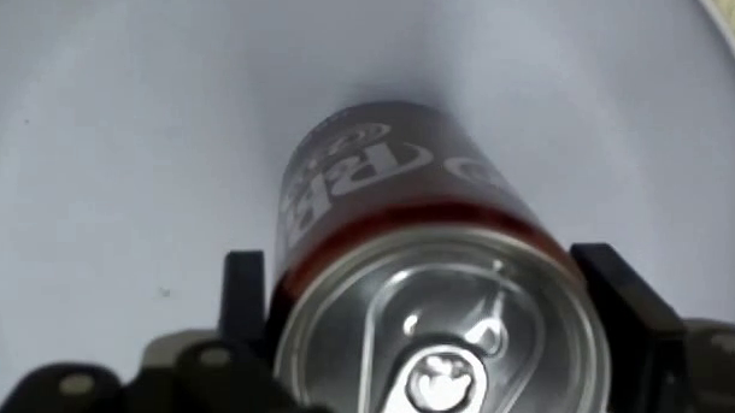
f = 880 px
The camera sees the pale grey plate at [106, 81] at a depth of 9.6 inches.
The camera sees point [243, 186] at a depth of 10.2 inches.
The camera sees point [286, 378] at a depth of 5.6 inches.
The camera sees point [560, 128] at a depth of 10.1 inches.
The camera sees point [716, 270] at a depth of 10.6 inches.
The camera sees point [39, 127] at a depth of 9.8 inches.
The photo places point [505, 199] at a depth of 6.1 inches.
